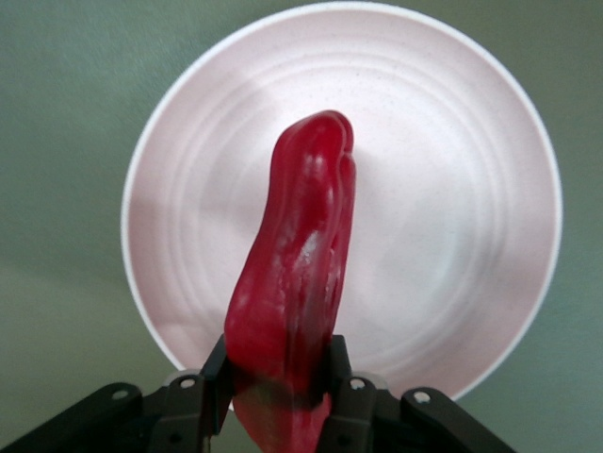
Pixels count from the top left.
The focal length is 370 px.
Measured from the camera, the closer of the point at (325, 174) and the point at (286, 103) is the point at (325, 174).
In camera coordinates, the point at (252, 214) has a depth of 182 mm.
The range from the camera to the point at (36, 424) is 207 mm.
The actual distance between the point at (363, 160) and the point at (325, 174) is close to 74 mm.
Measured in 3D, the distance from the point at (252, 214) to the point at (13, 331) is 145 mm.
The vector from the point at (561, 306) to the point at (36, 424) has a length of 308 mm.
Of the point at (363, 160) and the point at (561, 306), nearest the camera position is the point at (363, 160).
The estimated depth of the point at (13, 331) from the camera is 194 mm.
